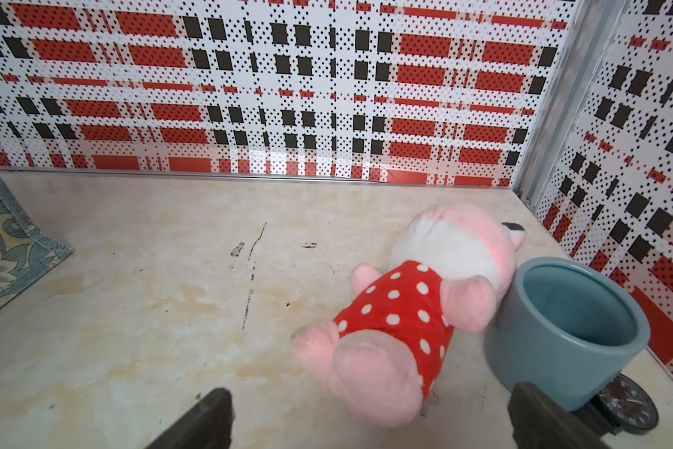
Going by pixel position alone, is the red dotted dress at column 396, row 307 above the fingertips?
yes
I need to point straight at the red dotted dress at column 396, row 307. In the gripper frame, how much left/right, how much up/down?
right 1.7 cm, then down 2.5 cm
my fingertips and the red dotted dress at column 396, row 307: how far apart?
9.1 cm
